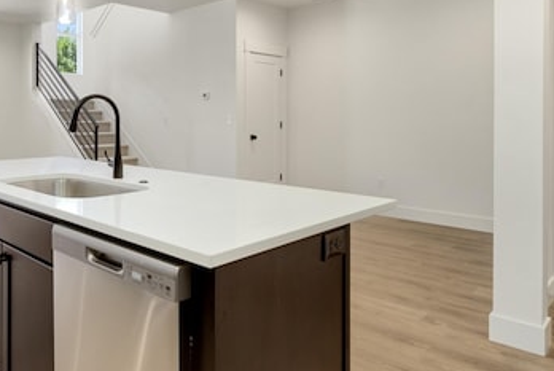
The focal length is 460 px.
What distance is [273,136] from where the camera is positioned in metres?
6.22

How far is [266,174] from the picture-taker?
619 cm

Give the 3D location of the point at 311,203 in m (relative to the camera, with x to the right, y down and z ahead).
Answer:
(0.11, 0.05, 1.69)

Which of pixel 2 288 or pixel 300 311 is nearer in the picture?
pixel 300 311

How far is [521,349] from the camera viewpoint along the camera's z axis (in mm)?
2757

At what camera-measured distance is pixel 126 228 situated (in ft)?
3.95

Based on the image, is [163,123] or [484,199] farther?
[163,123]

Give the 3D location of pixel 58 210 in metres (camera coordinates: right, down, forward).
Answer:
(-0.70, 0.09, 1.40)

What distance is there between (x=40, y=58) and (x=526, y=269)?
7102 millimetres

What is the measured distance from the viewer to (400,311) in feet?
10.4

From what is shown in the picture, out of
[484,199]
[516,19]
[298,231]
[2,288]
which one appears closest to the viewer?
[298,231]

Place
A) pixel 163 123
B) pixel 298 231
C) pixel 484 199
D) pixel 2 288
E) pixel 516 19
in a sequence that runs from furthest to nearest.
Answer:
pixel 163 123, pixel 484 199, pixel 516 19, pixel 2 288, pixel 298 231

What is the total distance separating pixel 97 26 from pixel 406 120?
5123 millimetres

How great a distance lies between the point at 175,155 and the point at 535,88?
4690 mm

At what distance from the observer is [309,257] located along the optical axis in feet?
4.70

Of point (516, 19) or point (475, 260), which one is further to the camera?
point (475, 260)

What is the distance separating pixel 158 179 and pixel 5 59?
245 inches

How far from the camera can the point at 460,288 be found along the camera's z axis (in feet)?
11.8

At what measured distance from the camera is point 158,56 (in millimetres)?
6400

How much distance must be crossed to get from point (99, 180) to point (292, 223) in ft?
3.93

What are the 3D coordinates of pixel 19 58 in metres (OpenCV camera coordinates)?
(-4.27, -2.10, 6.82)

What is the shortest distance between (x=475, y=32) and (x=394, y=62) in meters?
0.86

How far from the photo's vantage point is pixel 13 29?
6672 millimetres
